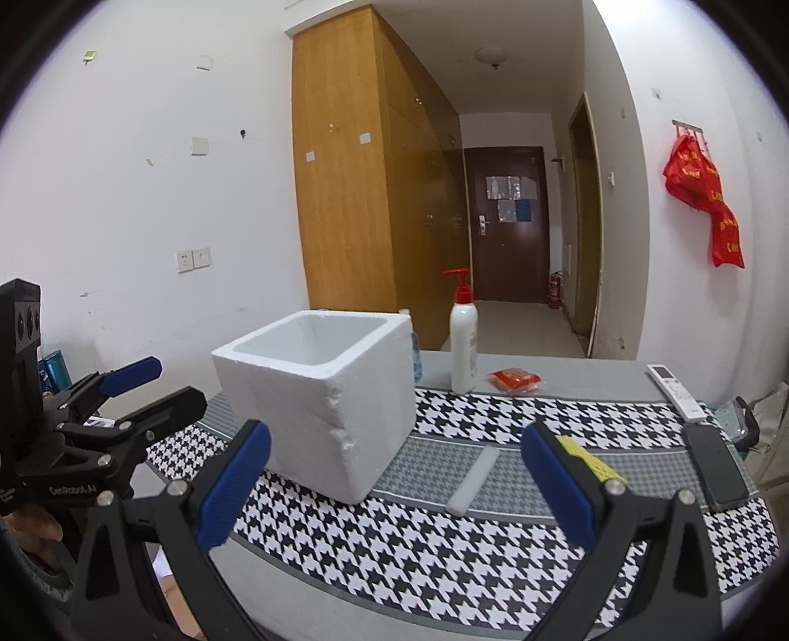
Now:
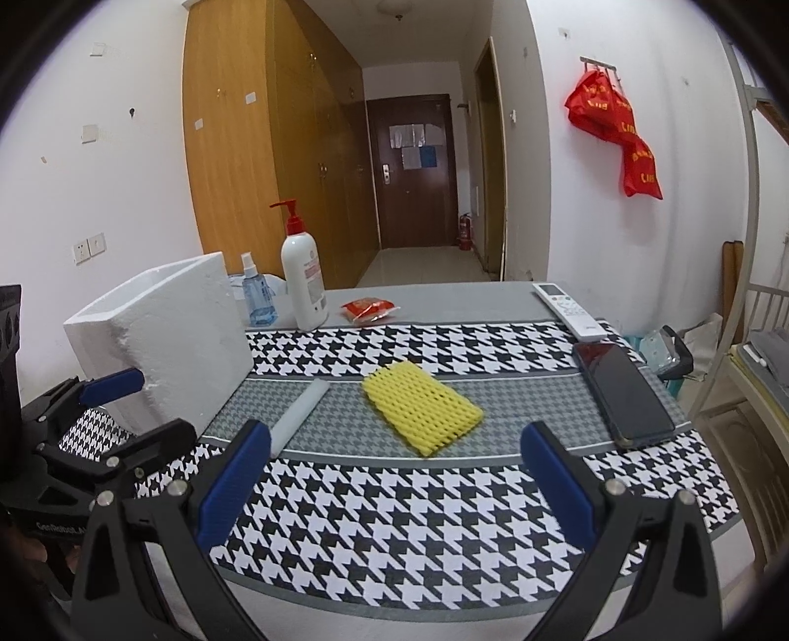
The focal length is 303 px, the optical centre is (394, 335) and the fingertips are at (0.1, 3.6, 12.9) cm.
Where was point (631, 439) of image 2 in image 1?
[720, 504]
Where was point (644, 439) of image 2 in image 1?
[728, 504]
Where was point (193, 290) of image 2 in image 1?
[389, 353]
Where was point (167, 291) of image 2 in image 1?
[373, 353]
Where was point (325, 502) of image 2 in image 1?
[512, 554]
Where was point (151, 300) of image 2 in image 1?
[360, 361]
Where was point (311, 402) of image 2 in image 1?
[487, 467]
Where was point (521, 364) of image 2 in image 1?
[646, 441]
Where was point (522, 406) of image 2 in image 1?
[649, 477]
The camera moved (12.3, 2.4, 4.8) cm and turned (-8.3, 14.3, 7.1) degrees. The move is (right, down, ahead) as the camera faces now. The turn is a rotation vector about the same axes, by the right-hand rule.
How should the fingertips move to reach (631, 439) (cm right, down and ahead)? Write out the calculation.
In image 1: (720, 504)
Lens distortion: too large to triangulate
Depth by eye ≈ 19.2 cm
Right of the camera ≈ 20.6 cm
Down from the camera ≈ 9.1 cm
Offset = (right, down, depth) − fingertips = (20.6, 9.1, 19.2) − (0.1, 3.6, 12.9) = (20.5, 5.5, 6.3) cm
Between the fingers? no
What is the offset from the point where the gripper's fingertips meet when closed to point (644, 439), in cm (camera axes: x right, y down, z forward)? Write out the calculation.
In image 1: (728, 504)
Lens distortion: too large to triangulate
Depth by eye ≈ 18.8 cm
Right of the camera ≈ 22.2 cm
Down from the camera ≈ 9.2 cm
Offset = (right, down, depth) − fingertips = (22.2, 9.2, 18.8) − (0.1, 3.6, 12.9) = (22.1, 5.6, 5.9) cm
Between the fingers? no
